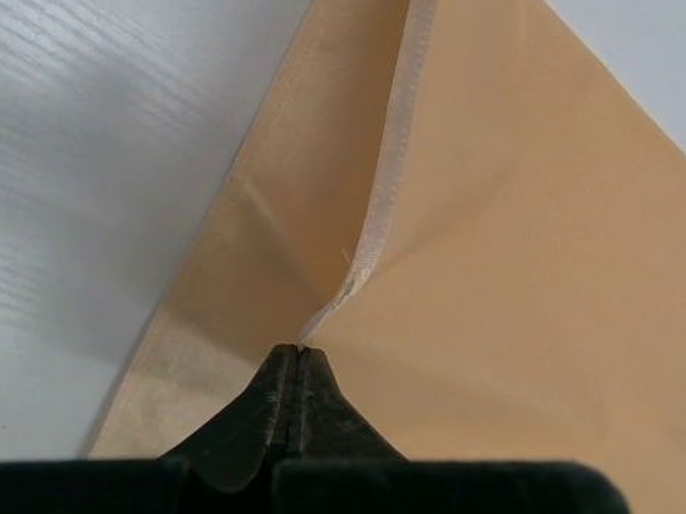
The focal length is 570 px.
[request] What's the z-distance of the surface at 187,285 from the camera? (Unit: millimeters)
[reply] approximately 211 millimeters
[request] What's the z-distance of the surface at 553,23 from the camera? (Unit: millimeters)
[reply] approximately 242 millimeters
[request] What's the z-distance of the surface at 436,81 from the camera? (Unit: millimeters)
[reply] approximately 228 millimeters
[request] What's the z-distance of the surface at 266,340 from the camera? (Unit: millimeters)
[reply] approximately 224 millimeters
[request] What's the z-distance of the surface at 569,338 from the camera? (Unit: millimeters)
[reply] approximately 284 millimeters
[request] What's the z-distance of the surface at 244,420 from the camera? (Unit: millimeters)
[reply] approximately 91 millimeters
